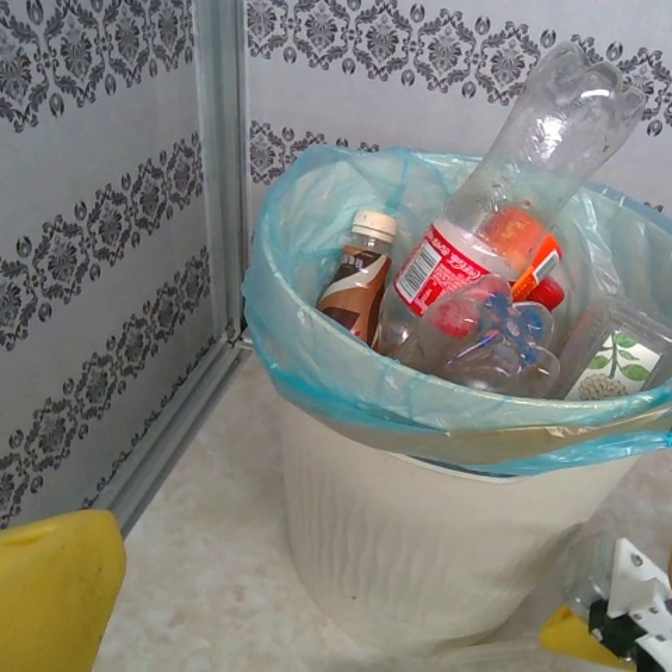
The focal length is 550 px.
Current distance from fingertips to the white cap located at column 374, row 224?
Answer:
~32.2 cm
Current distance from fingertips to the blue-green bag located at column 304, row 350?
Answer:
~16.6 cm
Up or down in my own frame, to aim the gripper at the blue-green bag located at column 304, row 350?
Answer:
down
